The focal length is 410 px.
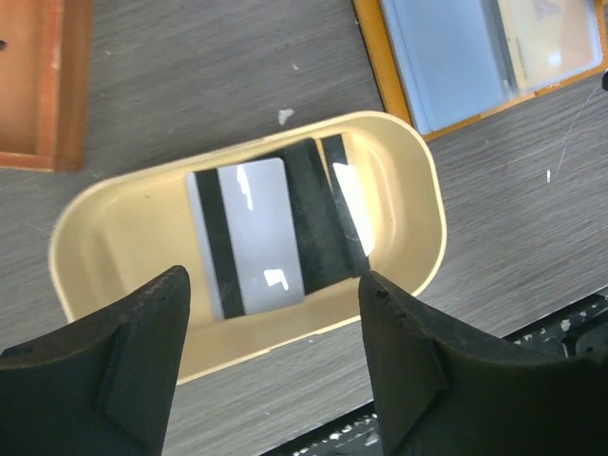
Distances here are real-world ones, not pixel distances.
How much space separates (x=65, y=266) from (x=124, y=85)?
0.097 meters

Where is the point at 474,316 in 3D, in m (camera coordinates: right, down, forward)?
(0.115, 0.060, 0.285)

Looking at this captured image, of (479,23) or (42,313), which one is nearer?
(42,313)

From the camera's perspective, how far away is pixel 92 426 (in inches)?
2.59

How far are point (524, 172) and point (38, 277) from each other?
0.991 feet

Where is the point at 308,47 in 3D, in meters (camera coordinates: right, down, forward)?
(0.002, -0.101, 0.230)

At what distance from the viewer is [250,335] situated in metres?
0.219

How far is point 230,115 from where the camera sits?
0.224 m

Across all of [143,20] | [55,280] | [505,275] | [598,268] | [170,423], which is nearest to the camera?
[55,280]

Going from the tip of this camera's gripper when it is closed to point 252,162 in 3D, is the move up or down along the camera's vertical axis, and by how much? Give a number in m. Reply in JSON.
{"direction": "up", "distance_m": 0.054}

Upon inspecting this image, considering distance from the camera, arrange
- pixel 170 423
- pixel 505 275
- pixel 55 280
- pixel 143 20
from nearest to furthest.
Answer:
pixel 55 280, pixel 143 20, pixel 170 423, pixel 505 275

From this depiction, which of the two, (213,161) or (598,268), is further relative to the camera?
(598,268)

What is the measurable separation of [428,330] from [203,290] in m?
0.161

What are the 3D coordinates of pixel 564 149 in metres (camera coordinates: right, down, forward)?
(0.174, -0.053, 0.285)

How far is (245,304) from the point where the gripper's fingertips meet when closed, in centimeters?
9.1

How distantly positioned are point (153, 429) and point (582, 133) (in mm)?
315

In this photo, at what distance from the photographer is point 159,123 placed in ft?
0.705

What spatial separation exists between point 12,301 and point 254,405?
0.490 ft

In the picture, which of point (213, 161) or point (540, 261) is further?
point (540, 261)

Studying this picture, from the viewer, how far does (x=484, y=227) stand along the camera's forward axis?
27.7 centimetres

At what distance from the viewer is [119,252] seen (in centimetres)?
21.4

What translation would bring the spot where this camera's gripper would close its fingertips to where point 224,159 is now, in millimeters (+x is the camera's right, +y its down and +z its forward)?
(-31, -56, 71)

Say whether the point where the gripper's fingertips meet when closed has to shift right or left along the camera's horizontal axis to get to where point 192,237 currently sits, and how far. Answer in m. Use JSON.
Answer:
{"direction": "left", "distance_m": 0.050}

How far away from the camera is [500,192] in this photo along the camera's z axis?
276 millimetres

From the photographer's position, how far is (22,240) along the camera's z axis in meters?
0.204

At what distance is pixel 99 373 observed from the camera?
6.8cm

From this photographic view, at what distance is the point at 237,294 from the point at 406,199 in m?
0.113
